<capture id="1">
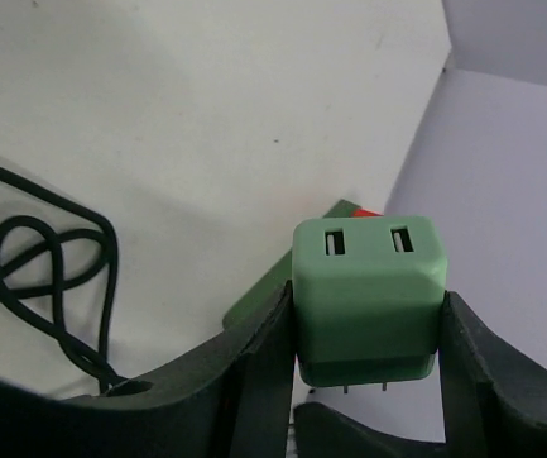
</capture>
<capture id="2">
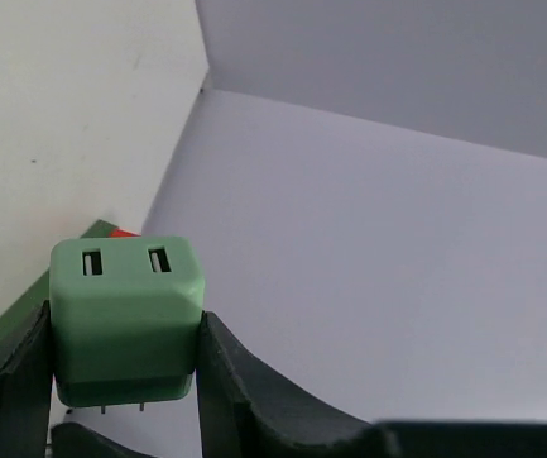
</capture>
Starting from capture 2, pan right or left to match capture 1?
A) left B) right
A)
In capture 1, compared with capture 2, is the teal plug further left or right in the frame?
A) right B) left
A)
